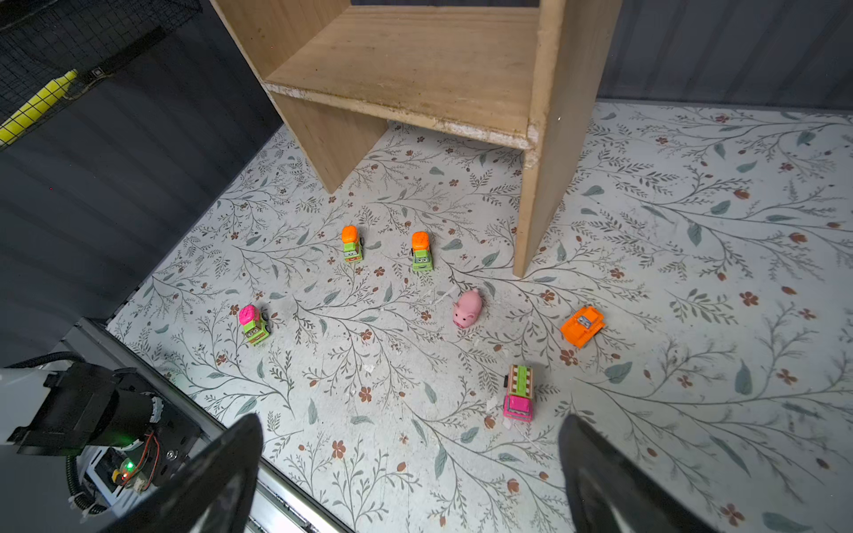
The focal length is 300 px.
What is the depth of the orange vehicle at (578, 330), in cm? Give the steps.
Physical size ≈ 4.6 cm
Edges: (568, 341), (597, 311)
Size in the image = sqrt((597 - 568)^2 + (341 - 311)^2) = 42 px
Distance from the camera = focal length * physical size / size in the image = 300 * 4.6 / 42 = 32.9 cm
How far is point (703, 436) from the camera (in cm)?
28.8
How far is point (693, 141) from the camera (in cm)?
45.6
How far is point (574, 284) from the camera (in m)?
0.391
